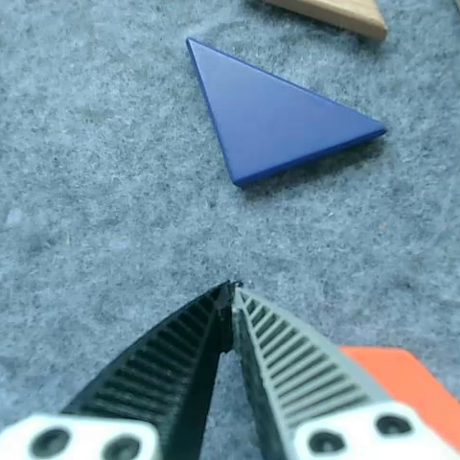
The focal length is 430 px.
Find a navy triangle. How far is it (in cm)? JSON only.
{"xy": [271, 121], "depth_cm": 12.5}
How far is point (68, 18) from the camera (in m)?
0.144
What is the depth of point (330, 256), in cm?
12.9
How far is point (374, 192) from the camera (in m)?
0.129
